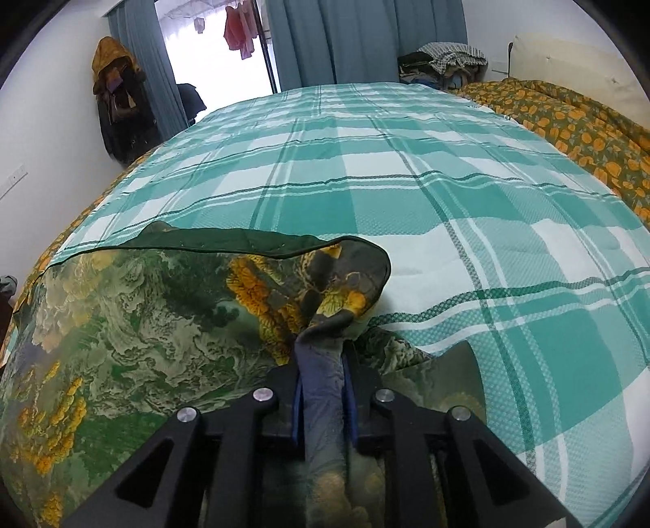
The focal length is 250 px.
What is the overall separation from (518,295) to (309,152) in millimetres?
333

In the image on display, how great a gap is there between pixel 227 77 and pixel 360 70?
1423 millimetres

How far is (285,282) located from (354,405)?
7.2 centimetres

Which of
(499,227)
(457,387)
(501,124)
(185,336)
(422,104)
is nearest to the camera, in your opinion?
(457,387)

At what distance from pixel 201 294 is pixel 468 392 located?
0.14 m

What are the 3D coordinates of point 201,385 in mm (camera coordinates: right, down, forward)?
(-62, 54, 113)

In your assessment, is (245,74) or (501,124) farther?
(245,74)

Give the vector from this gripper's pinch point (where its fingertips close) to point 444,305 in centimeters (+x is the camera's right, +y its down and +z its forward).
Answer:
(7.2, -2.2, 0.6)

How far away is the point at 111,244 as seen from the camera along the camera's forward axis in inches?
10.63

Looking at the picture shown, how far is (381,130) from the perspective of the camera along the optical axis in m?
0.40

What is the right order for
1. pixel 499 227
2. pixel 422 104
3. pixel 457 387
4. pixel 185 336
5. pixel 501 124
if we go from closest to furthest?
pixel 457 387 → pixel 185 336 → pixel 499 227 → pixel 501 124 → pixel 422 104

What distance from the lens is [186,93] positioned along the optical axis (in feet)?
5.56

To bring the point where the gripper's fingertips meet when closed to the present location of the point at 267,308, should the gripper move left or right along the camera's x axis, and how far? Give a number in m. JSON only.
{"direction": "left", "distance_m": 0.027}

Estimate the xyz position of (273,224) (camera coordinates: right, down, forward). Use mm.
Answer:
(-42, -51, 219)

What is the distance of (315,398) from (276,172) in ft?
0.95

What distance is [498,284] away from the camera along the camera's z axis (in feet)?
0.45

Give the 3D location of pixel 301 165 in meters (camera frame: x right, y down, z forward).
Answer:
(-0.025, -0.154, 0.309)

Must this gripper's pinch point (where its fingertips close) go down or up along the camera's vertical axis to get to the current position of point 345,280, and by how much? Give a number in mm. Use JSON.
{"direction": "up", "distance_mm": 37}

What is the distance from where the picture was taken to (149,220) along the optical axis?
0.936ft

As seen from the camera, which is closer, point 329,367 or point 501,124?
point 329,367

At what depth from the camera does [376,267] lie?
119 mm

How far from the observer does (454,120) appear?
1.477ft

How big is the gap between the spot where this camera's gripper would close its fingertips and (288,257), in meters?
0.05

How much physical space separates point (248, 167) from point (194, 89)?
8.489 feet

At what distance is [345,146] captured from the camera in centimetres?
34.4

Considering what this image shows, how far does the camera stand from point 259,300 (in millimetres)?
124

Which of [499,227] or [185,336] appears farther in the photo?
[499,227]
